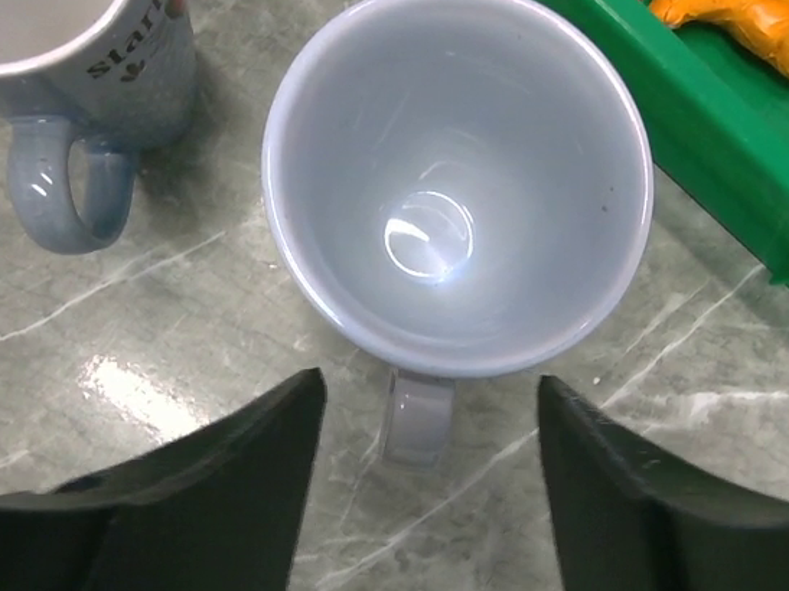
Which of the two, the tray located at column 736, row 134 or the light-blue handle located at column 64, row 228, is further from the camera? the tray
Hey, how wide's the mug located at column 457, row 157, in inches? 3 in
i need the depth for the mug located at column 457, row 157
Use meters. 0.17 m
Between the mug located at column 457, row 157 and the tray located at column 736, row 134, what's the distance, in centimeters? 9 cm
